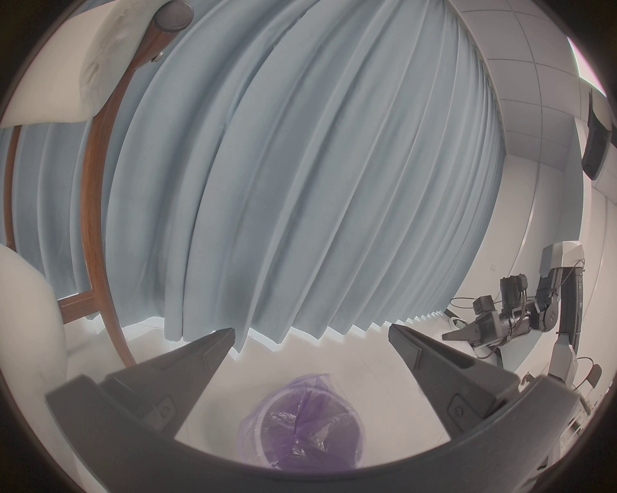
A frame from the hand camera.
[INFO] depth of point (235, 159): 13.5 inches
[INFO] depth of point (233, 276): 19.5 inches
[INFO] depth of point (208, 375): 2.5 inches
[INFO] depth of point (377, 274): 29.8 inches
[INFO] depth of point (326, 212): 20.8 inches
[INFO] depth of point (368, 380): 24.8 inches
[INFO] camera depth of point (394, 320): 46.5 inches
